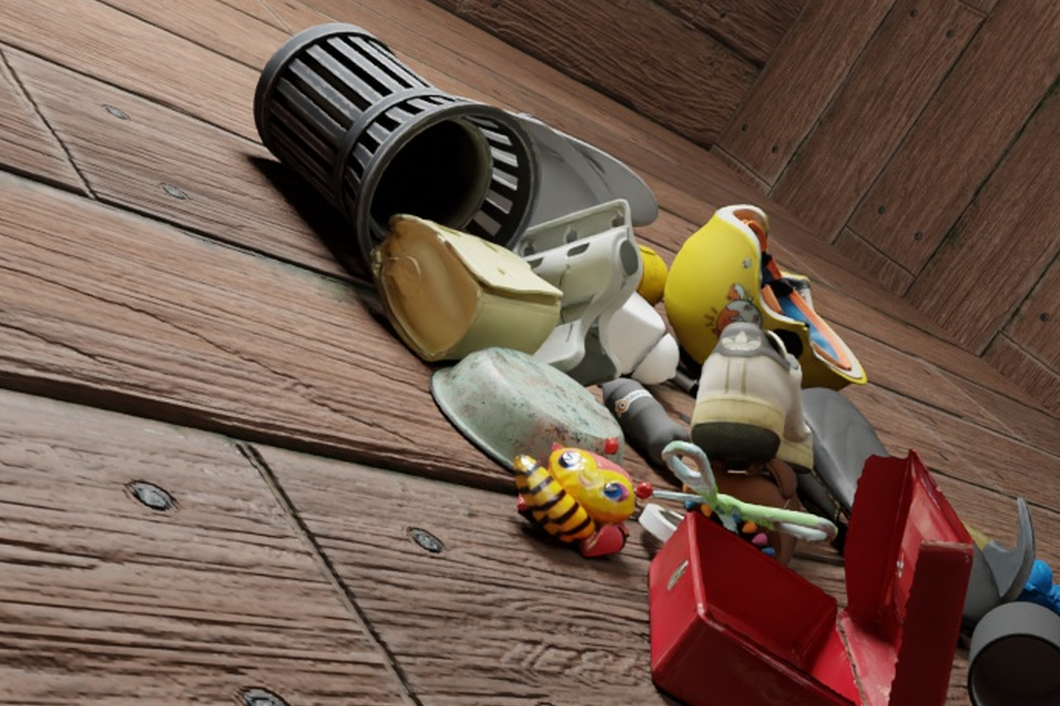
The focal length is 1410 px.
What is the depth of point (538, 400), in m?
0.96
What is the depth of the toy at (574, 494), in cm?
87.6
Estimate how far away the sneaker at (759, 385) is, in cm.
111.7
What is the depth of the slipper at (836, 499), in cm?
121.2
